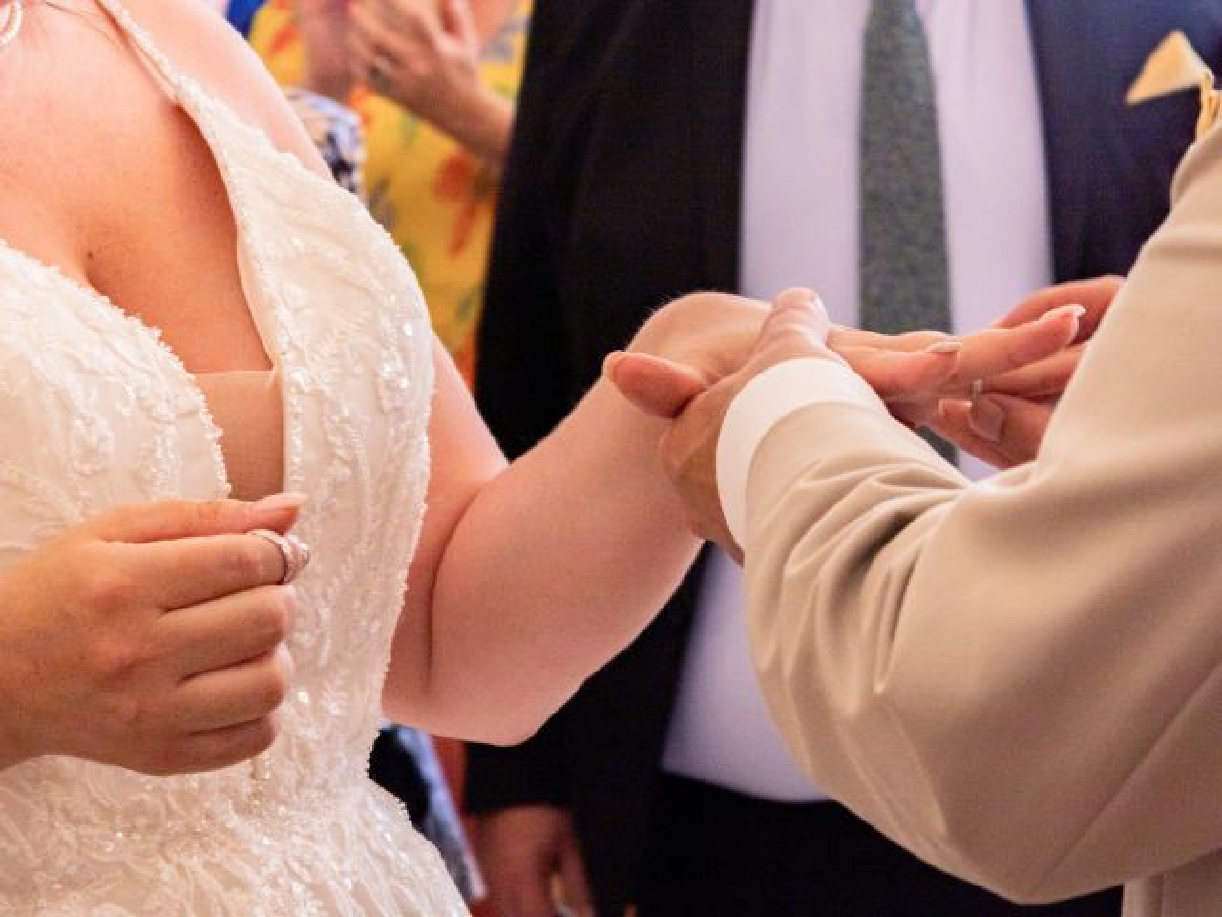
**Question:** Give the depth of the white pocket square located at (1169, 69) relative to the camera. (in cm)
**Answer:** Around 213.1 centimeters.

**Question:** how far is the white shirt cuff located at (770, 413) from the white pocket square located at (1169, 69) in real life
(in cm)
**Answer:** Around 83.0 centimeters.

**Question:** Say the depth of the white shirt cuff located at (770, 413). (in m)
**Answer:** Around 1.386 meters.

